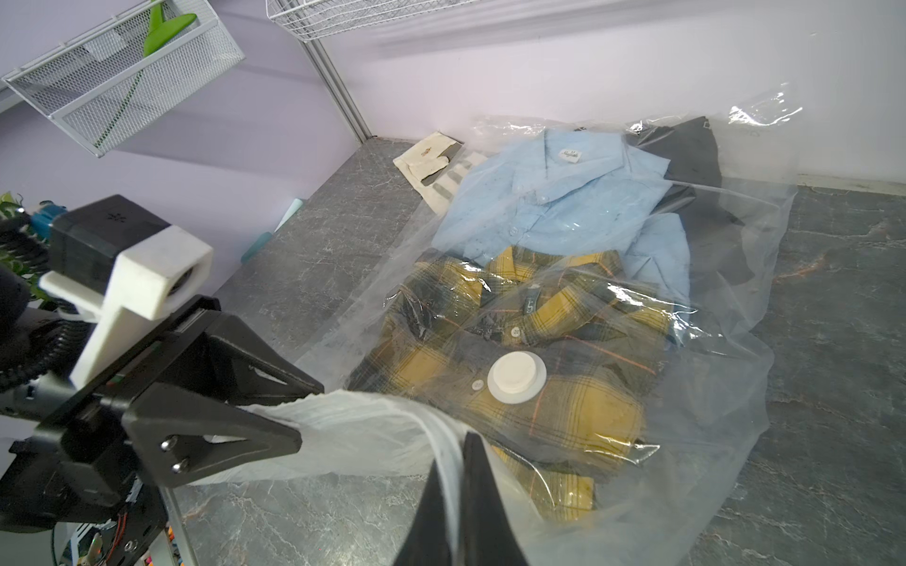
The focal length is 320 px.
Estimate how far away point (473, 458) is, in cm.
8.2
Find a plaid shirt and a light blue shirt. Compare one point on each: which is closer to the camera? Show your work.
Plaid shirt: at (558, 307), depth ≈ 34.0 cm
Light blue shirt: at (564, 195), depth ≈ 41.4 cm
Comparison: 34.0 < 41.4
Answer: plaid shirt
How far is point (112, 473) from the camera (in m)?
0.148
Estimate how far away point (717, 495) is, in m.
0.249
